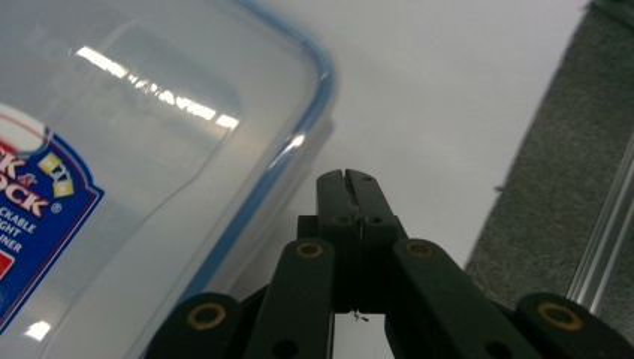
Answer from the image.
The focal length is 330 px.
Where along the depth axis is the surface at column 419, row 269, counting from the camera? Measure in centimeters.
Around 6.4 cm.
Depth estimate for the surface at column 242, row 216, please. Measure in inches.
Somewhere near 6.7 in.
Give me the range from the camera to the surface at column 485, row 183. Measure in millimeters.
Roughly 188 mm.
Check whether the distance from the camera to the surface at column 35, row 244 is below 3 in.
No
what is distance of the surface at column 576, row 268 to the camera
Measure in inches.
Roughly 34.8 in from the viewpoint.
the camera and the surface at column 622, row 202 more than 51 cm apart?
Yes
